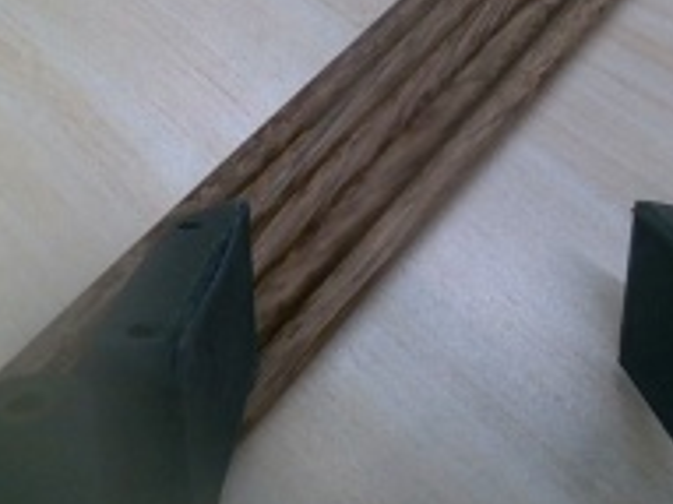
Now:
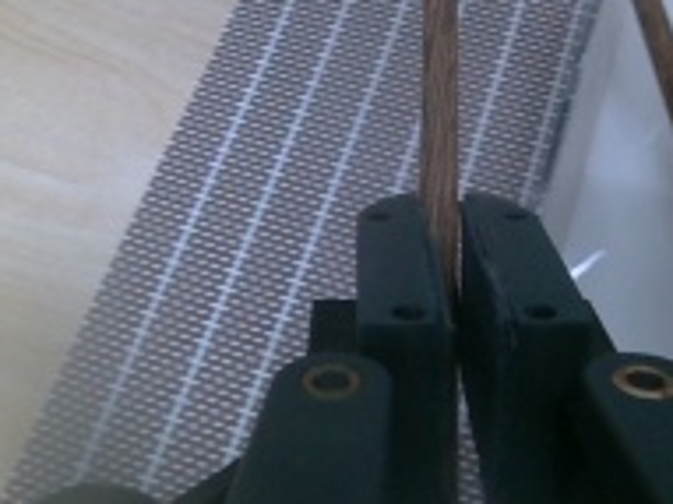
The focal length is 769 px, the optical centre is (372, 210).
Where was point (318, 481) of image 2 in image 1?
on the gripper
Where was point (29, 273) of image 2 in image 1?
out of view
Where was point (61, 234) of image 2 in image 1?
out of view
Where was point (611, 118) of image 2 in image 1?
out of view
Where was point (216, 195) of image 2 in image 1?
out of view
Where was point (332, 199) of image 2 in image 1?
out of view
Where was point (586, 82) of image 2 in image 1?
out of view
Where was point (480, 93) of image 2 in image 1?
out of view
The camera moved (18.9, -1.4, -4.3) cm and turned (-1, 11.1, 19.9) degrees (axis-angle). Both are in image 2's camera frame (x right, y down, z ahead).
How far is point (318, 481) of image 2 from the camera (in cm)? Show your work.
Same point in image 1: it moves with the camera, so can't triangulate
Depth by eye ≈ 5.7 cm
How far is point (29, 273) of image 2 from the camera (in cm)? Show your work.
Same point in image 1: out of view, so can't triangulate
Depth by eye ≈ 15.9 cm
